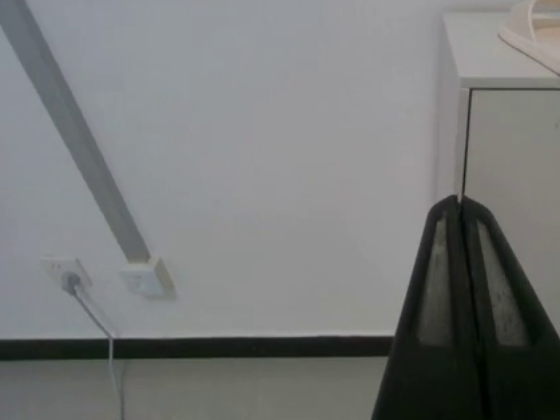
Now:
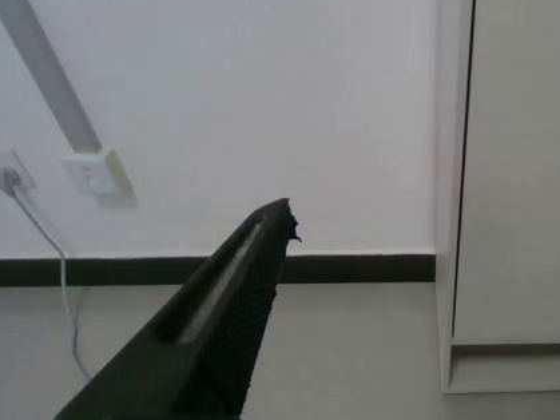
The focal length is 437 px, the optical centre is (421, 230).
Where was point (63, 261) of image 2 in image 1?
[111, 341]
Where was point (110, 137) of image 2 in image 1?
[159, 248]
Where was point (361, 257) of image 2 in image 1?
[367, 336]
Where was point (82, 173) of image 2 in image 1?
[134, 280]
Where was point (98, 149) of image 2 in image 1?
[148, 258]
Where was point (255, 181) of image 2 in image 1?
[280, 282]
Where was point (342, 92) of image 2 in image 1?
[356, 221]
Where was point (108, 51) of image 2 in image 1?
[162, 191]
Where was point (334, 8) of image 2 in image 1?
[351, 163]
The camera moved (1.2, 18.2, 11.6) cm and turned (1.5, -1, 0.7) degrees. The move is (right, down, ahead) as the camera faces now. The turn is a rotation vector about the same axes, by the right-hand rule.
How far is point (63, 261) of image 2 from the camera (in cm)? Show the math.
Match in image 1: (111, 341)
Lens distortion: small
Without the rotation = (111, 341) rotated by (-1.5, 1, -0.7) degrees = (122, 356)
Disparity in y = 356 - 261 = 95 px
Pixels from centre = 356 - 230 = 126 px
Depth = (focal length * move down - pixels from centre * move ahead) / disparity = (437 * 18.2 - 126 * 11.6) / 95 = (7953.4 - 1461.6) / 95 = 6491.8 / 95 = 68.3 cm
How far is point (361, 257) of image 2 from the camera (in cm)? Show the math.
Match in image 1: (367, 336)
Lens distortion: small
Without the rotation = (367, 336) rotated by (-1.5, 1, -0.7) degrees = (376, 349)
Disparity in y = 349 - 257 = 92 px
Pixels from centre = 349 - 230 = 119 px
Depth = (focal length * move down - pixels from centre * move ahead) / disparity = (437 * 18.2 - 119 * 11.6) / 92 = (7953.4 - 1380.4) / 92 = 6573 / 92 = 71.4 cm
